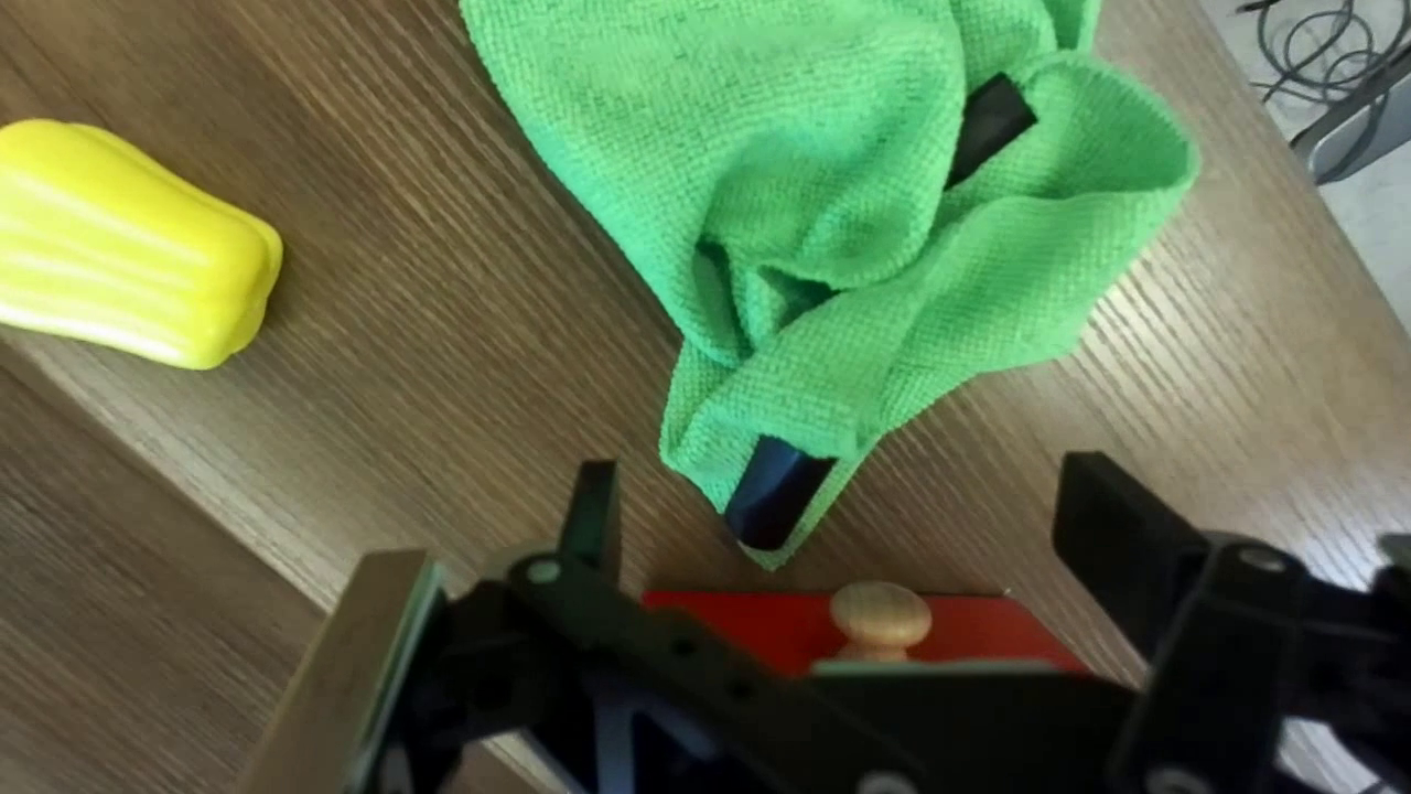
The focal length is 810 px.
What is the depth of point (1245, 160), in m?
0.223
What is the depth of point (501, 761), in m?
0.265
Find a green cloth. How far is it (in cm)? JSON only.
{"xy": [742, 122], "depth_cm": 18.1}
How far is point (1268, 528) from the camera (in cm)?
25.4
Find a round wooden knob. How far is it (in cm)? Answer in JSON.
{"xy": [879, 610], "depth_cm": 19.7}
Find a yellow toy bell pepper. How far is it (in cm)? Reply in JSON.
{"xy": [139, 266], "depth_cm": 18.4}
